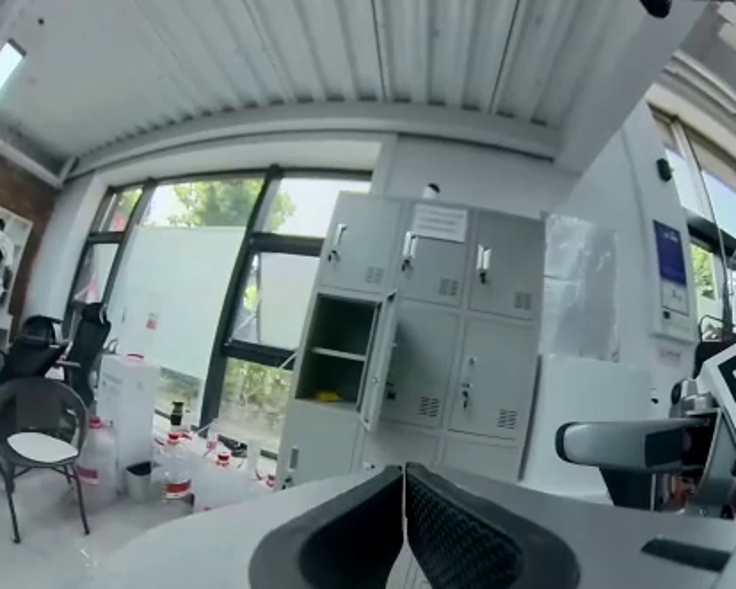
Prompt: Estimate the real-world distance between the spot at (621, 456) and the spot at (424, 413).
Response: Roughly 32.8 in

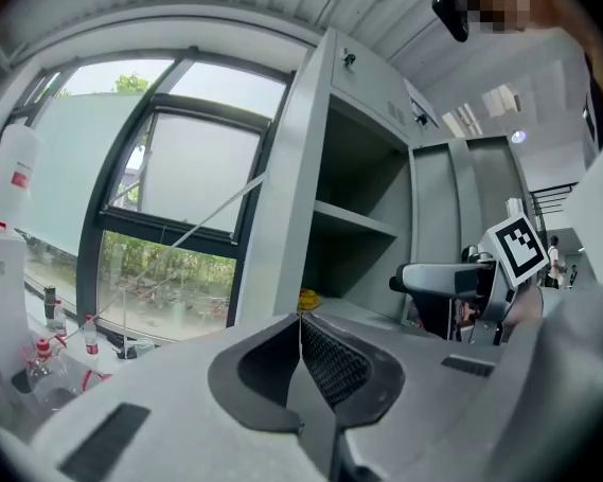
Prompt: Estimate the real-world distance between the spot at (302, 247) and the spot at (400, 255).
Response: Roughly 10.8 in

